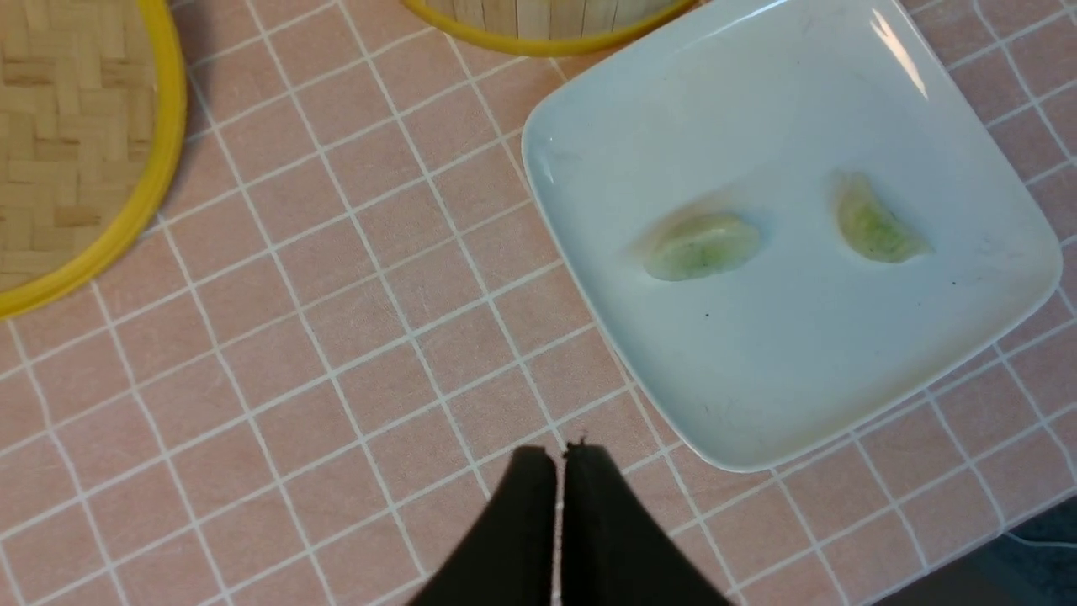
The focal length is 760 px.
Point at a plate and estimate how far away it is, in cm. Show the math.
Location: (768, 95)
Edges: (602, 326), (962, 98)
Size in pixels = sqrt((962 - 602)^2 + (326 - 98)^2) = 426 px
Real size: about 23.8 cm
Distance = focal length * real size / size in pixels = 760 * 23.8 / 426 = 42.5 cm
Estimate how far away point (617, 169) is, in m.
0.43
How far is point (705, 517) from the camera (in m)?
0.41
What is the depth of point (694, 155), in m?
0.43
